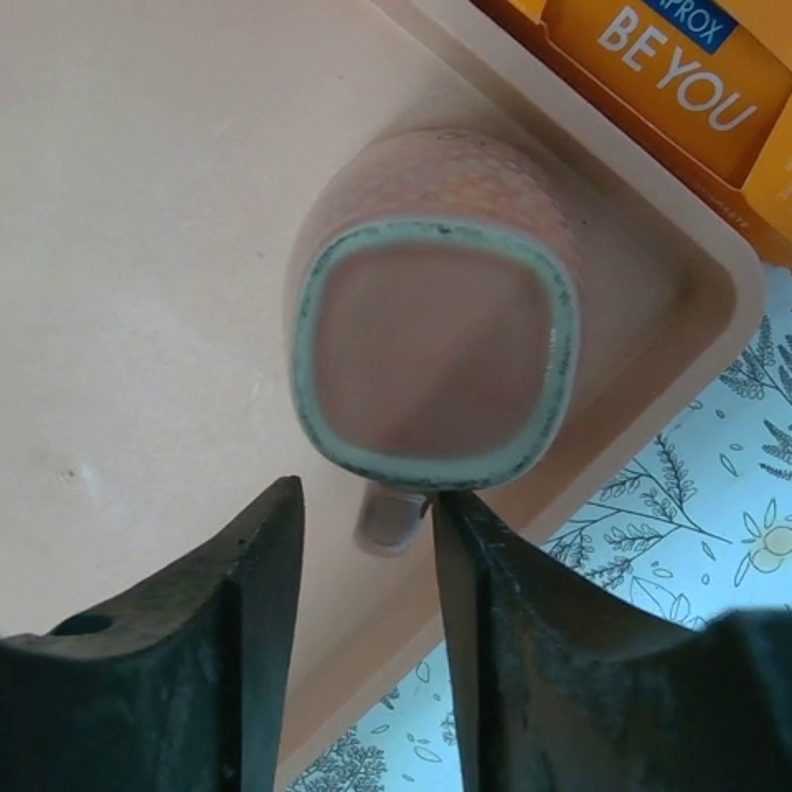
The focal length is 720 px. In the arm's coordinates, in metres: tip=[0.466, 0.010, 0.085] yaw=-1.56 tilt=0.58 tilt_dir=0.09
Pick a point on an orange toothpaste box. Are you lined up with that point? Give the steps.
Orange toothpaste box: pixel (736, 86)
Spot straight below the gripper: (381, 404)
Gap right in the image ~ 0.083 m
Gap up in the image ~ 0.082 m
Image right, in the arm's axes = (cos(yaw), sin(yaw)) = (cos(-1.56), sin(-1.56)) = (0.011, -1.000)
Image up, in the arm's axes = (-sin(yaw), cos(yaw)) = (1.000, 0.011)
Move = gap right * image right + gap up * image up = 0.083 * (0.011, -1.000) + 0.082 * (1.000, 0.011) = (0.083, -0.082) m
Goal = tip + move = (0.466, 0.010) + (0.083, -0.082) = (0.549, -0.072) m
Length of the move = sqrt(0.083**2 + (-0.082)**2) = 0.117 m
Lined up (within 0.02 m)? 0.117 >= 0.02, so no
